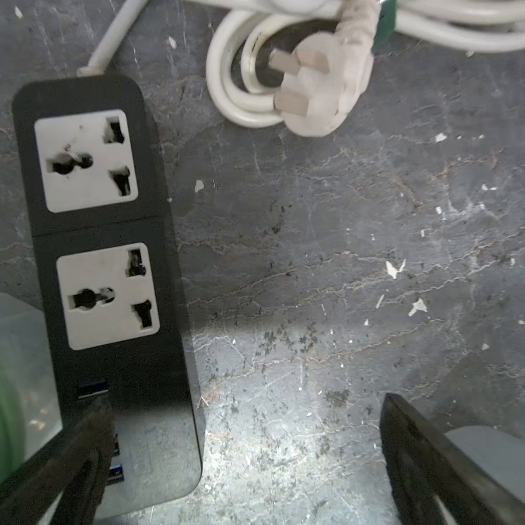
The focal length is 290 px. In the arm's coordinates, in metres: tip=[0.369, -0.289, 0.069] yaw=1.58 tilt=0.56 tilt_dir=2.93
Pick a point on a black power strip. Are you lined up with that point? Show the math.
Black power strip: at (106, 257)
Where the gripper would land: (232, 366)
Error right in the picture ~ -0.052 m
Error up in the picture ~ 0.049 m
Picture right, in the arm's axes = (cos(yaw), sin(yaw)) = (cos(1.58), sin(1.58)) = (-0.009, 1.000)
Picture up, in the arm's axes = (-sin(yaw), cos(yaw)) = (-1.000, -0.009)
Move = error right * picture right + error up * picture up = -0.052 * (-0.009, 1.000) + 0.049 * (-1.000, -0.009) = (-0.049, -0.052) m
Target = tip + move = (0.369, -0.289) + (-0.049, -0.052) = (0.320, -0.341) m
Distance to move = sqrt((-0.049)**2 + (-0.052)**2) = 0.071 m
Lined up (within 0.02 m)? 0.071 >= 0.02, so no
